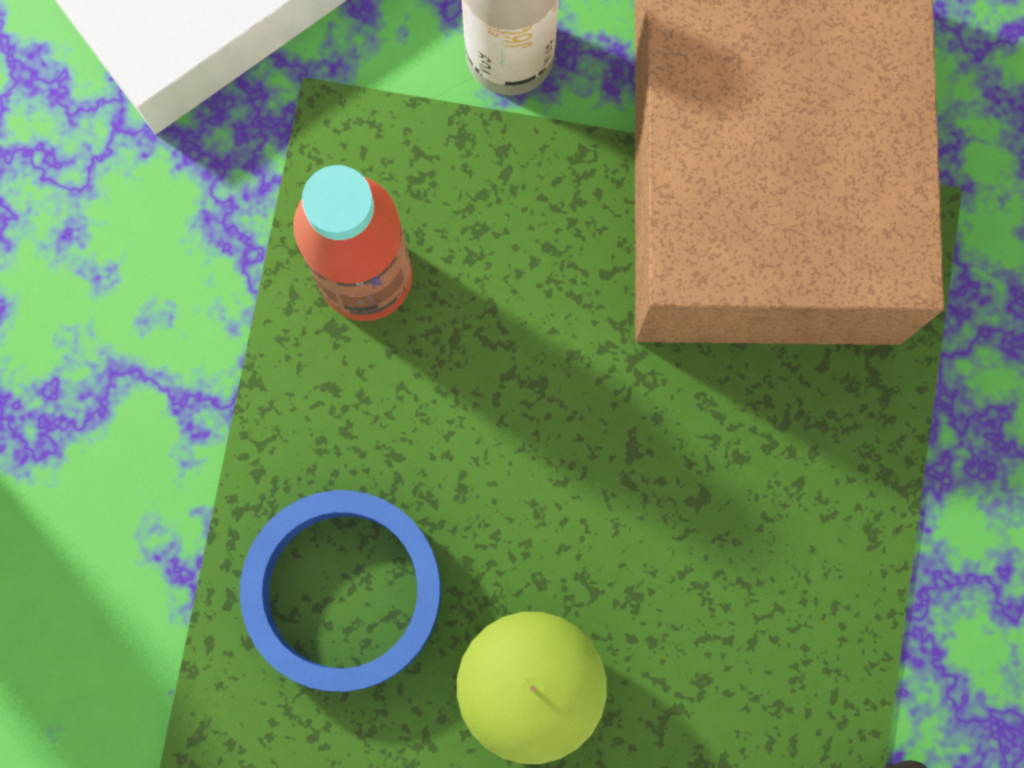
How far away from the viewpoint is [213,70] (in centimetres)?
82.8

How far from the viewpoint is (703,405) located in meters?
0.823

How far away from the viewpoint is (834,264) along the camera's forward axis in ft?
2.453

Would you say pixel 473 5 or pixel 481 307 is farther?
pixel 481 307

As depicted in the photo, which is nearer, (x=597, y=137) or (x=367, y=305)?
(x=367, y=305)

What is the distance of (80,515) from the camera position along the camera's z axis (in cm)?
81.5

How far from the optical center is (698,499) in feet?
2.674

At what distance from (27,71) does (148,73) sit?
8.8 centimetres

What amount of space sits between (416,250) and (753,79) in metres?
0.195

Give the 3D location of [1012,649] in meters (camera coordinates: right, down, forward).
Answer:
(0.251, 0.133, 0.805)

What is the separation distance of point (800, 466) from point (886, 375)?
0.215 ft

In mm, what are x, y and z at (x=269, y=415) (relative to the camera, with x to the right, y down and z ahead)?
(-124, 16, 822)

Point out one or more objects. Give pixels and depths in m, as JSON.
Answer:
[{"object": "bottle", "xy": [353, 243], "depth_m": 0.714}]

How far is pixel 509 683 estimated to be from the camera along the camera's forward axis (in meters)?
0.736

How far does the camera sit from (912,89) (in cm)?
76.2

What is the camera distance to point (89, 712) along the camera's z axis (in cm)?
79.9

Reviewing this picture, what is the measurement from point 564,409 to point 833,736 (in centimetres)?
21.0

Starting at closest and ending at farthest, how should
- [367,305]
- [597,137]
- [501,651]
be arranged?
1. [501,651]
2. [367,305]
3. [597,137]
